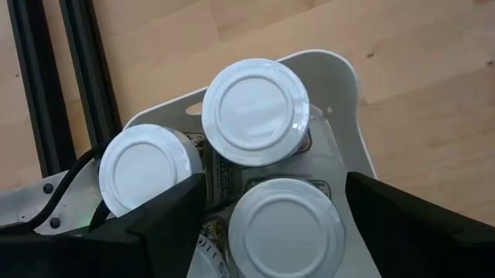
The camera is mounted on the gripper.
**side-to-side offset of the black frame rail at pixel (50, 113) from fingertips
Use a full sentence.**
The sideways correction needed to align the end effector with the black frame rail at pixel (50, 113) is 18.7cm to the left.

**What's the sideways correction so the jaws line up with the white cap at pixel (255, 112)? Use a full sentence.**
Compared with the fingertips, the white cap at pixel (255, 112) sits off to the side by 0.8cm to the left.

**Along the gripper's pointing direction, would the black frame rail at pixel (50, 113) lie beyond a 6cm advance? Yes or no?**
Yes.

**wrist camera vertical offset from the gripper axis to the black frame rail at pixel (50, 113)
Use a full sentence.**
The tool-frame vertical offset from the gripper line to the black frame rail at pixel (50, 113) comes out to 0.4cm up.

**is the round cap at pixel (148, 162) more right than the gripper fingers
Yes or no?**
No.

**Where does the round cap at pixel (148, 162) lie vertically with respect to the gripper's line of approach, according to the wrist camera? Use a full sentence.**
To line the gripper up with the round cap at pixel (148, 162) in its own frame, it must move 1.1cm up.

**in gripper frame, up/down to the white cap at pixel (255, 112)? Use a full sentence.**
From the hand camera's perspective, the white cap at pixel (255, 112) is offset from the gripper centerline by 3.2cm up.

